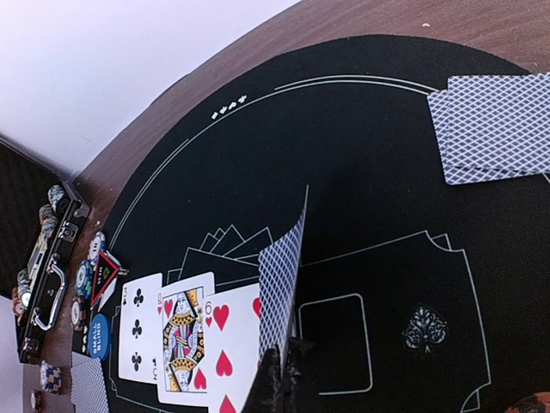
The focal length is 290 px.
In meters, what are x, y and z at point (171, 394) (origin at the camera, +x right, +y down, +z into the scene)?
(-0.071, 0.125, 0.155)

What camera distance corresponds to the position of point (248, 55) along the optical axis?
0.938 feet

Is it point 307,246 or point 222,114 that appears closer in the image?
point 307,246

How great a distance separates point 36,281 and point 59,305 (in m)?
0.057

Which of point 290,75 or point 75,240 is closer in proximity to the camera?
point 290,75

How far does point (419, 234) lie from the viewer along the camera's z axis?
0.398ft

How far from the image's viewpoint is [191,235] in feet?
0.679

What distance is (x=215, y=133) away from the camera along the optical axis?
246mm

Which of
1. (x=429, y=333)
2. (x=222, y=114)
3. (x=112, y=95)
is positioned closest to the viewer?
(x=429, y=333)

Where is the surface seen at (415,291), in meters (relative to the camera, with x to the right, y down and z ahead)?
(0.058, 0.037, 0.112)

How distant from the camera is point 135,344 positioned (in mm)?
193

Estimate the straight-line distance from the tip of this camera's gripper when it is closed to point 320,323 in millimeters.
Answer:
41

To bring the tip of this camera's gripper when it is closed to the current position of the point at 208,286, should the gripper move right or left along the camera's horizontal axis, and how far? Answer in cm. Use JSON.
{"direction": "left", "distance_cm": 4.6}

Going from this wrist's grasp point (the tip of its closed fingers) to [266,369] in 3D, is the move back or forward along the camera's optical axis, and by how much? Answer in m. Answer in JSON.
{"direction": "back", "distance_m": 0.017}

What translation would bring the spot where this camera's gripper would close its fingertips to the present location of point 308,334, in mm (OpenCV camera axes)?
(13, 8, 38)

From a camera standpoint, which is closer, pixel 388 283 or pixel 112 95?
pixel 388 283

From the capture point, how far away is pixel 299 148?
0.184 meters

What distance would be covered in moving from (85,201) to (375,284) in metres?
0.449

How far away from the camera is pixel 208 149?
0.241 m

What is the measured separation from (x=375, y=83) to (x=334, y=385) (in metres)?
0.174

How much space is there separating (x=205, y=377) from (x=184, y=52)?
0.372 m

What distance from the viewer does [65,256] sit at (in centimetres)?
34.4

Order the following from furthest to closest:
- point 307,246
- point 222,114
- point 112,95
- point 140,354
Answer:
1. point 112,95
2. point 222,114
3. point 140,354
4. point 307,246

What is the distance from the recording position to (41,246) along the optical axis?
407 mm

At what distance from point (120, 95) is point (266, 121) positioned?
30.8 centimetres

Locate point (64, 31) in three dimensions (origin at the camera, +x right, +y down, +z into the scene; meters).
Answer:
(-0.291, -0.233, 0.271)

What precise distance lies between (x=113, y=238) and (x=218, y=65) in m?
0.231
